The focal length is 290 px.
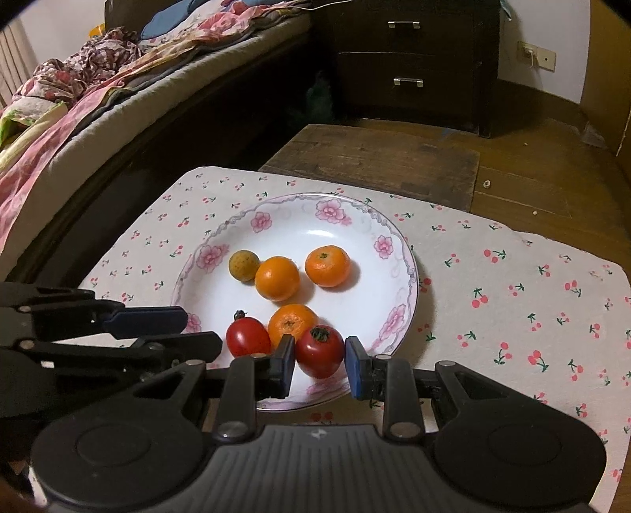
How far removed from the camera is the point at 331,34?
2.316ft

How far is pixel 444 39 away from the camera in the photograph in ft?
1.912

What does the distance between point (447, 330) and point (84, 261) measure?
458mm

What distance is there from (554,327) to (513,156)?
80.3cm

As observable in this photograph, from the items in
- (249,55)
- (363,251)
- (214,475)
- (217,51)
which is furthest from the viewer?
(249,55)

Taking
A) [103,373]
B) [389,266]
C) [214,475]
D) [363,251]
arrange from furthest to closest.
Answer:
[363,251] > [389,266] > [103,373] > [214,475]

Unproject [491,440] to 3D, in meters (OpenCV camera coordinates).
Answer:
(0.037, 0.035, 0.047)

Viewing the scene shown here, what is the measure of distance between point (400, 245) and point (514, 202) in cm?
61.4

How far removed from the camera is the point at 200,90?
454 mm

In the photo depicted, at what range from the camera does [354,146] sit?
383mm

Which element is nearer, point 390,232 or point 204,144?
point 390,232

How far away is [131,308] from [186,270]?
86mm

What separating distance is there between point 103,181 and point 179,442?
17.57 inches

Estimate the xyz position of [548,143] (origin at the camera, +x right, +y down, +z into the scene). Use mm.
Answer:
(834, -471, 736)

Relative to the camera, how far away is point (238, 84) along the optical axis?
20.77 inches

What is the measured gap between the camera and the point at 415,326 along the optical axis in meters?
0.205

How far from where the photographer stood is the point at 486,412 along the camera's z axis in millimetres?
56

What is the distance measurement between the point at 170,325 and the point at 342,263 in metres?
0.131

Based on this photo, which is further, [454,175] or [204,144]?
[204,144]

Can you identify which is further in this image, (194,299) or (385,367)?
(194,299)

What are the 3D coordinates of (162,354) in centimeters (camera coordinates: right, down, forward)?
(-7.1, 3.7, 11.8)

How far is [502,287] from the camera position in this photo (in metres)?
0.203

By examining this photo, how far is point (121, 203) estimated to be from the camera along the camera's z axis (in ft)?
1.225
